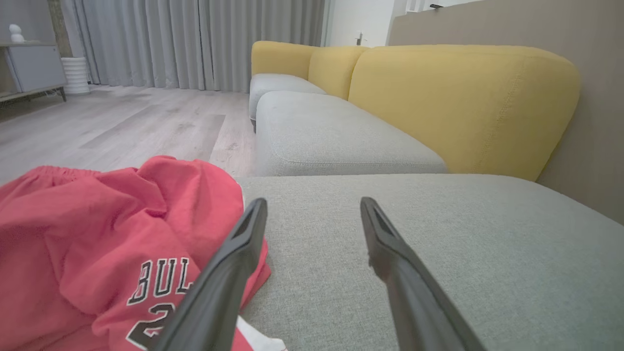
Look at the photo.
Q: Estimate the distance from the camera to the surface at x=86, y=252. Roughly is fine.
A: It's about 16 cm away.
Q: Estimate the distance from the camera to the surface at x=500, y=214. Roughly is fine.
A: It's about 38 cm away.
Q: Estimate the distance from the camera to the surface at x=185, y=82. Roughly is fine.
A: It's about 311 cm away.
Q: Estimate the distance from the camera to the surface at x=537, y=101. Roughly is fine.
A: It's about 62 cm away.
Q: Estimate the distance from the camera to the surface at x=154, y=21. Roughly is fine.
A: It's about 273 cm away.
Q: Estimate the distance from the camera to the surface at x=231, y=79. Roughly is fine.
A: It's about 324 cm away.
